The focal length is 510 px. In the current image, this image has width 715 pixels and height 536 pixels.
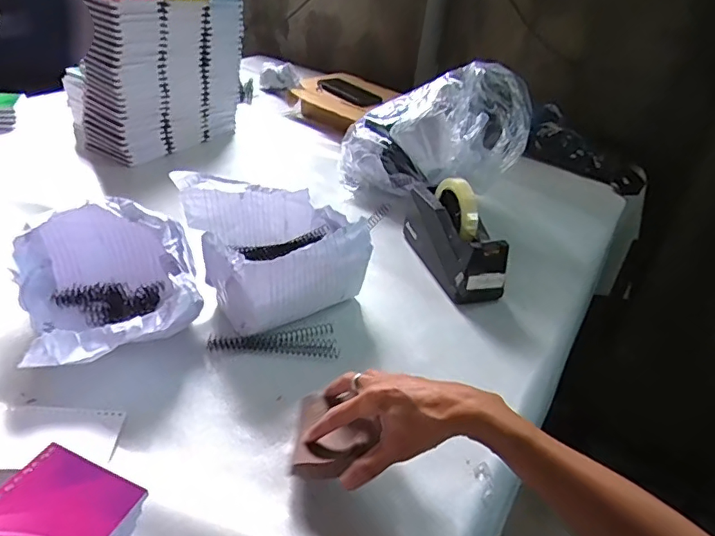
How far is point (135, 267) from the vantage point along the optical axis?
2.190ft

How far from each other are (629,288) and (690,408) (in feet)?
1.256

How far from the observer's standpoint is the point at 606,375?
1.527m

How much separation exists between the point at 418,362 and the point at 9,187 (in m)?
0.748

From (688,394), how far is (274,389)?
4.293ft

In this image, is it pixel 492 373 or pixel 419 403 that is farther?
pixel 492 373

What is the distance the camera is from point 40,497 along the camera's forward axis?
0.313 metres

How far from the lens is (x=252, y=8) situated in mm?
1919

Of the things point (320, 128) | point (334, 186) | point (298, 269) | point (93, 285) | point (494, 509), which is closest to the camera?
point (494, 509)

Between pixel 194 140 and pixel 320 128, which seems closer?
pixel 194 140

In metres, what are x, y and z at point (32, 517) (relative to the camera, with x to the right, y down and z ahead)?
(-0.191, 0.147, 0.302)

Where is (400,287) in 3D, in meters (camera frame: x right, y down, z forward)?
(0.062, 0.028, 0.744)

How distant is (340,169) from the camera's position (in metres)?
1.024

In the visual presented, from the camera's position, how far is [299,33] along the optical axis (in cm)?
186.7

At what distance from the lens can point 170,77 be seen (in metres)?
0.992

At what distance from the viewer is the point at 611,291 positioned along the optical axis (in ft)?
4.618

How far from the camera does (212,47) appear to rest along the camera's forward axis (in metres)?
1.043

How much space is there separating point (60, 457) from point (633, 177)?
1.214 m

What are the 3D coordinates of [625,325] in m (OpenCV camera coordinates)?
(0.751, 0.161, 1.443)

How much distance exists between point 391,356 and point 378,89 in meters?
0.920

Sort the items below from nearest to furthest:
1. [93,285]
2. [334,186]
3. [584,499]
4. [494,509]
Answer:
[584,499] → [494,509] → [93,285] → [334,186]

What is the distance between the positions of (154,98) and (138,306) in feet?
1.696

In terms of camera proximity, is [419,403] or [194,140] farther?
[194,140]
